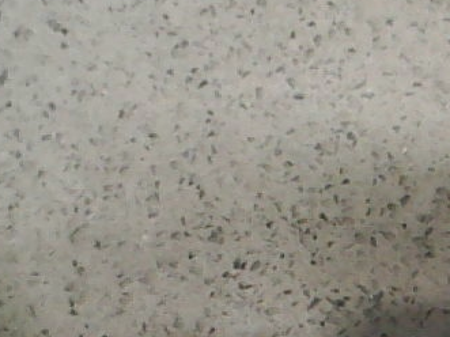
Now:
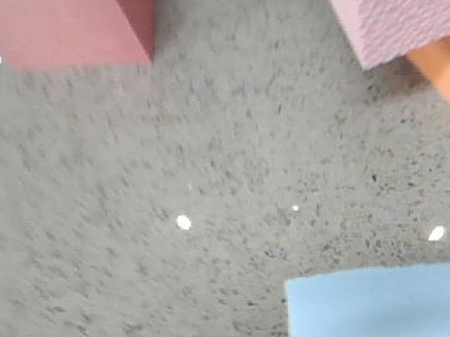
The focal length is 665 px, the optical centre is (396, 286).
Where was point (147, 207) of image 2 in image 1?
out of view
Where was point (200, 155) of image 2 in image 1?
out of view
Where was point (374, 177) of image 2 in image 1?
out of view
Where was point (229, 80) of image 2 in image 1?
out of view
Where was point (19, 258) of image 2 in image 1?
out of view
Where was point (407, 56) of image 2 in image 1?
out of view
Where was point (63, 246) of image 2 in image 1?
out of view
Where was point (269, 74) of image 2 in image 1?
out of view
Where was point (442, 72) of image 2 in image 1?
out of view
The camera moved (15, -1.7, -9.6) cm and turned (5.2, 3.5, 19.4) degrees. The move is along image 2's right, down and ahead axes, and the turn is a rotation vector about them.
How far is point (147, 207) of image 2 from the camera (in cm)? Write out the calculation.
In image 1: out of view, so can't triangulate
Depth by eye ≈ 28.4 cm
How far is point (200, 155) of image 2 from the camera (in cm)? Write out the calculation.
In image 1: out of view, so can't triangulate
Depth by eye ≈ 29.0 cm
